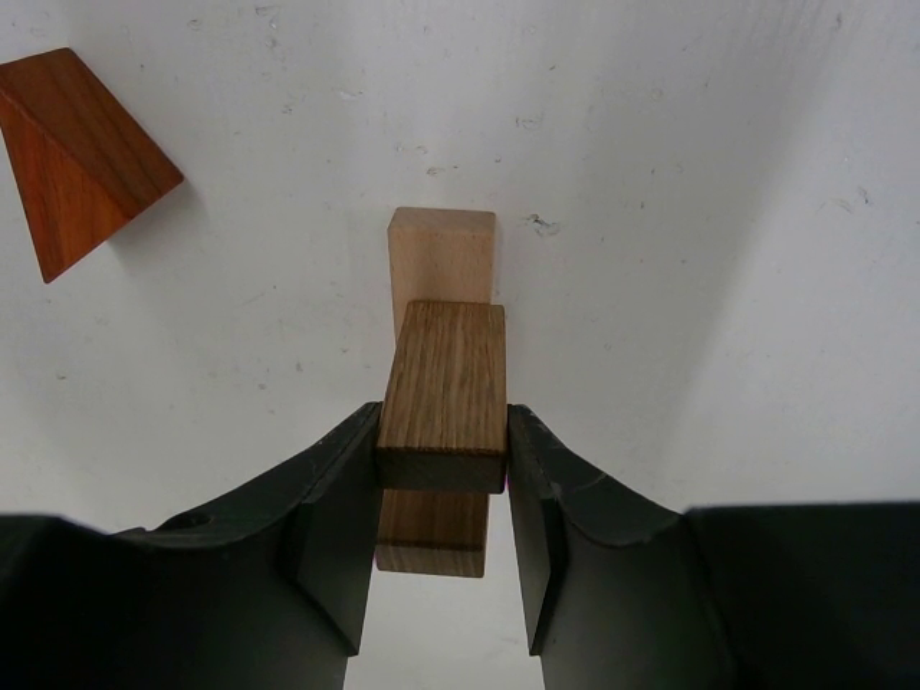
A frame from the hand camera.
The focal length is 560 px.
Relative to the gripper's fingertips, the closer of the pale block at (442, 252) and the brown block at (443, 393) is the brown block.
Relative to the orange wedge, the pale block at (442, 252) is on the right in the image.
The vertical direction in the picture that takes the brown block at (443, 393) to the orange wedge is up.
